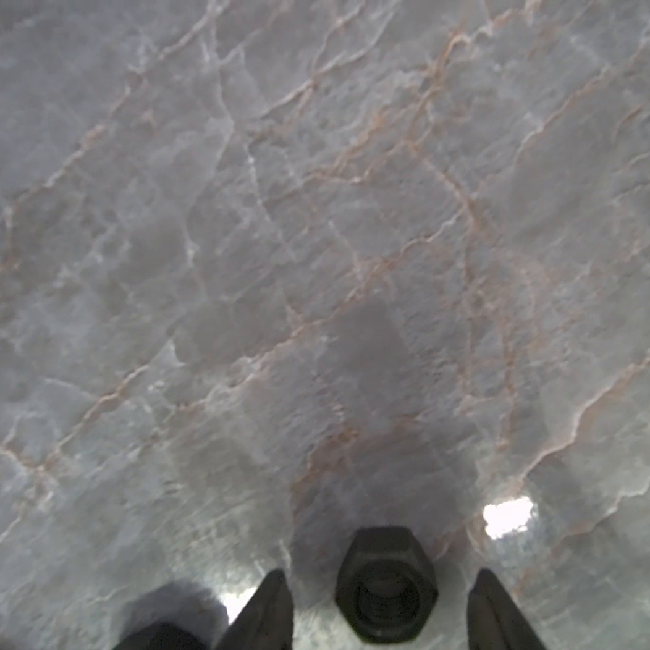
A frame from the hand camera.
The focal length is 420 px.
> Where is the black nut at (x=388, y=593) relative to my fingertips, in my own frame?
right by 0.3 centimeters, up by 0.3 centimeters, back by 0.1 centimeters
